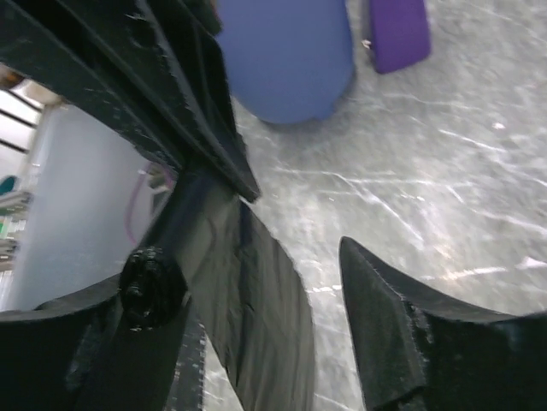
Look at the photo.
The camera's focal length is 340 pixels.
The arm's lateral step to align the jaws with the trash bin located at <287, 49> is 1.2 cm right.
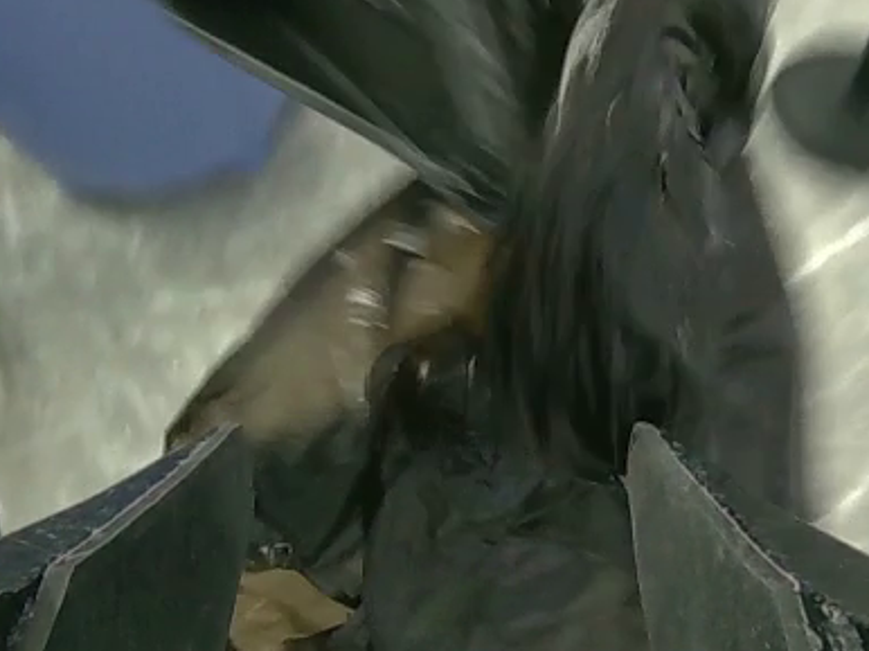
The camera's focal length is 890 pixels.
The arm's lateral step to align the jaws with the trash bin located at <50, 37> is 20.3 cm left.
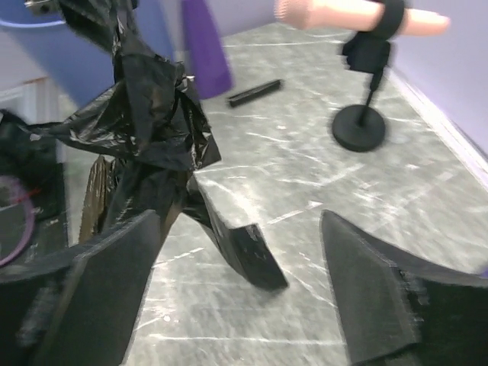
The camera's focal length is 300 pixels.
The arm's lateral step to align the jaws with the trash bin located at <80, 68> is 24.4 cm left.
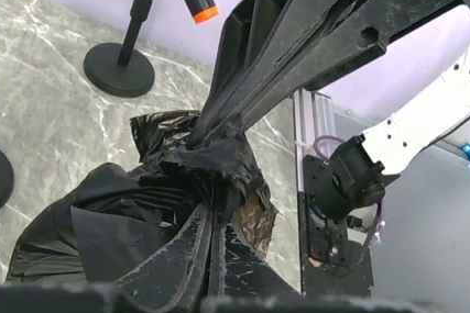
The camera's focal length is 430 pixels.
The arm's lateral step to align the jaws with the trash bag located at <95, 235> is 4.1 cm left.
